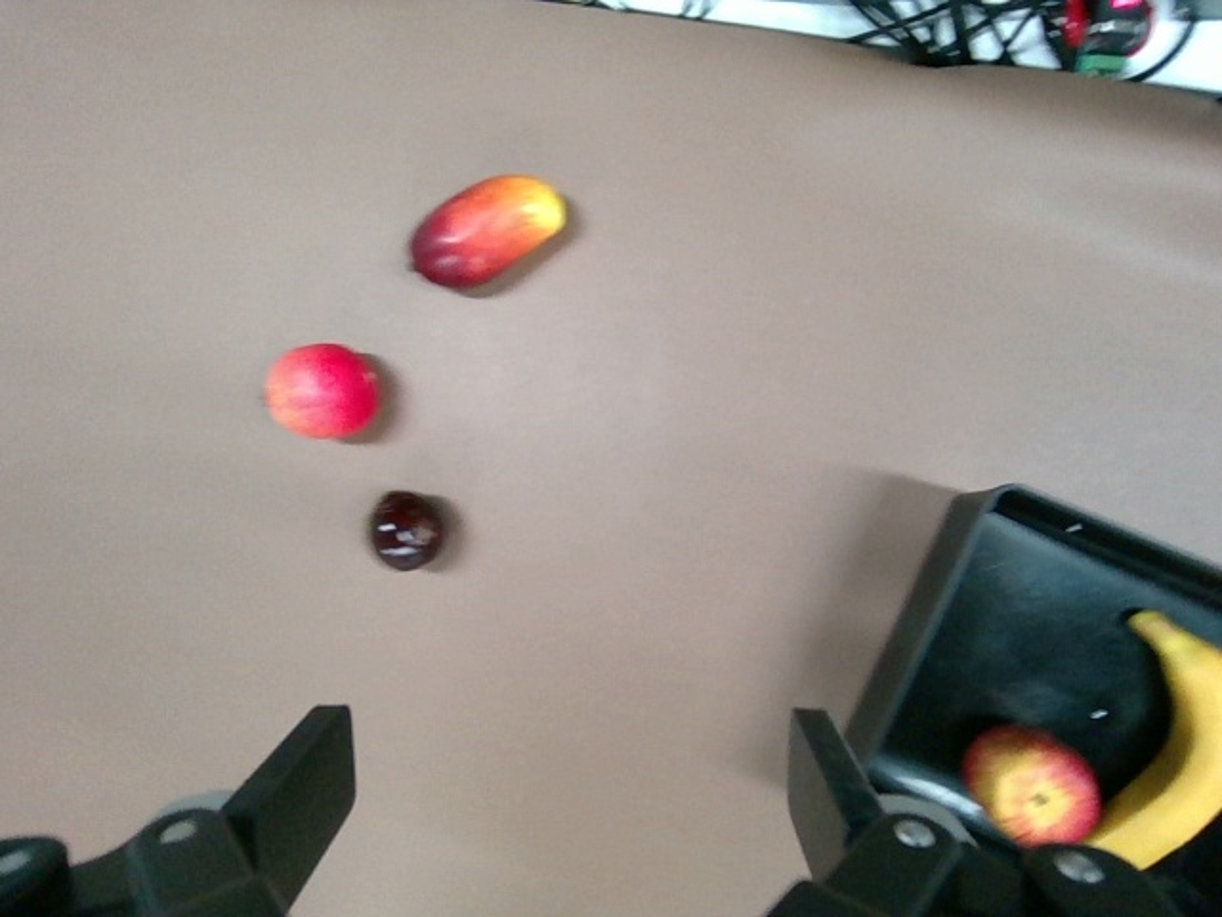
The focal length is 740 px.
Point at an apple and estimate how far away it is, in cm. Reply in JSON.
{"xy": [1033, 784], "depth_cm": 46.3}
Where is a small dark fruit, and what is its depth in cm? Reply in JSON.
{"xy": [405, 524], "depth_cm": 55.3}
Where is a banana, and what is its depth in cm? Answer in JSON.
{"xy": [1173, 797], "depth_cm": 47.3}
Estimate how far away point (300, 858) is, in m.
0.127
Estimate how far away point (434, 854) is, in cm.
60.9
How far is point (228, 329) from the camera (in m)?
0.629
